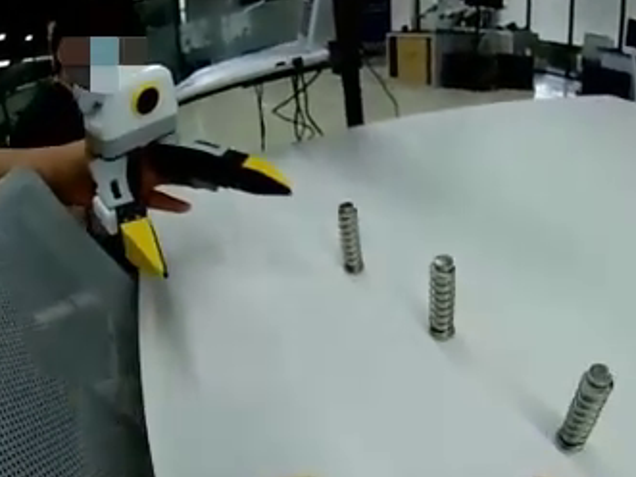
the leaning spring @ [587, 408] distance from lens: 142 millimeters.
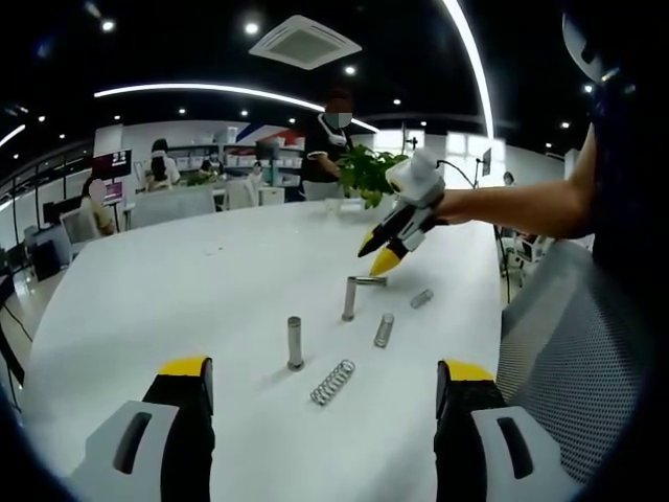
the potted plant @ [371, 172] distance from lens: 792 millimeters.
